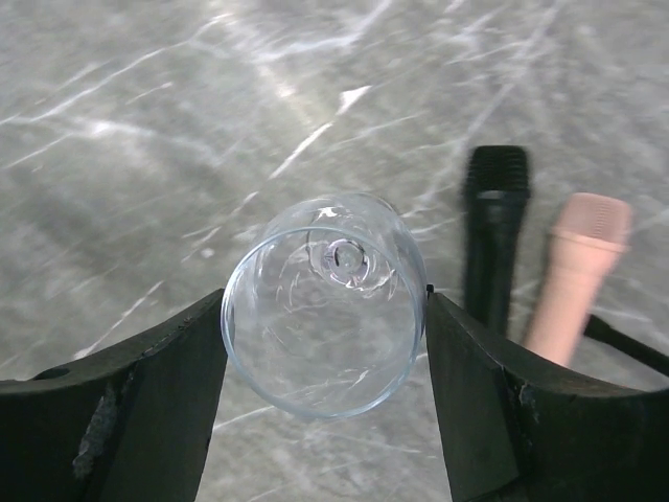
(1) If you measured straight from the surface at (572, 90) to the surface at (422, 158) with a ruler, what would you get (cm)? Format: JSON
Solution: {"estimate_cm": 12.2}
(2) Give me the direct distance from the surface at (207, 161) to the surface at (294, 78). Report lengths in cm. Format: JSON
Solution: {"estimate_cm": 9.0}
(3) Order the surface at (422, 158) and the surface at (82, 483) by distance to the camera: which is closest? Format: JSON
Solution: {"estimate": "surface at (82, 483)"}
